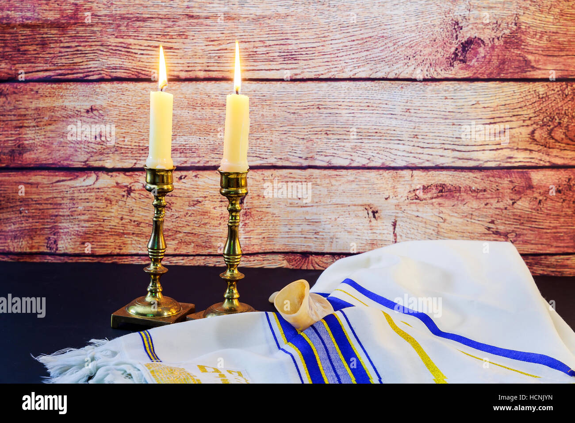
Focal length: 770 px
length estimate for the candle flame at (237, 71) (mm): 48
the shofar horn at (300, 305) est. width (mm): 55
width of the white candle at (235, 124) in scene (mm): 22
